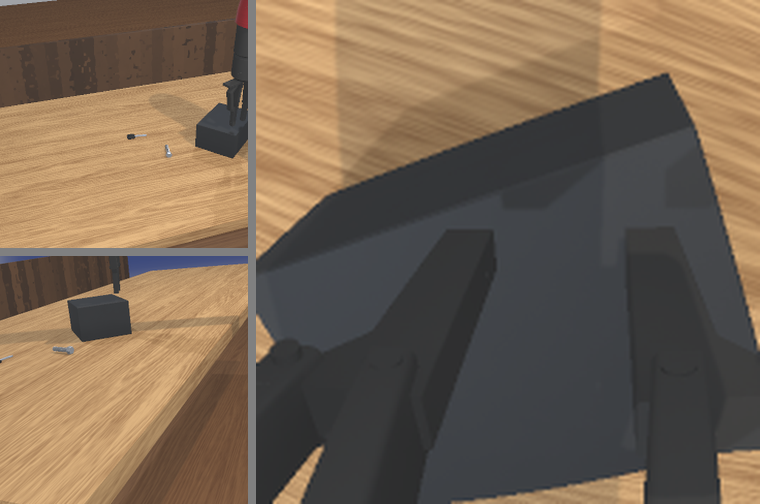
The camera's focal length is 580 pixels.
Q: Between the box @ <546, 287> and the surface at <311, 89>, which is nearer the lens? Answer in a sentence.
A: Between the surface at <311, 89> and the box @ <546, 287>, the one more in the foreground is the box @ <546, 287>.
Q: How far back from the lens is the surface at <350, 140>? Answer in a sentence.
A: Measured from the camera, the surface at <350, 140> is 19.9 cm away.
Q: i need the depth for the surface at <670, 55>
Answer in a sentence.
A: Measured from the camera, the surface at <670, 55> is 16.7 cm away.
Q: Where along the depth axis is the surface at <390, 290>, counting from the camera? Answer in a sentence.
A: The distance from the camera to the surface at <390, 290> is 14.5 cm.
